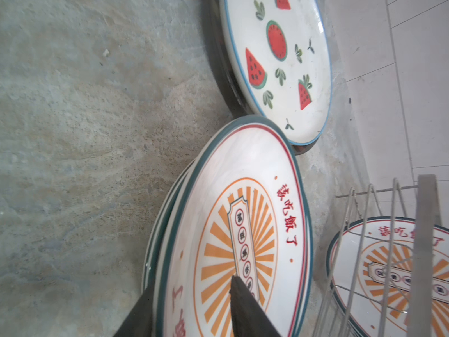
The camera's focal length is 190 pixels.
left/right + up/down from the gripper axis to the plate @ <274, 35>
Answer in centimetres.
8.9 centimetres right, then 12.8 centimetres up
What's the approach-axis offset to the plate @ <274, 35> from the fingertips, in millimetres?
189 millimetres
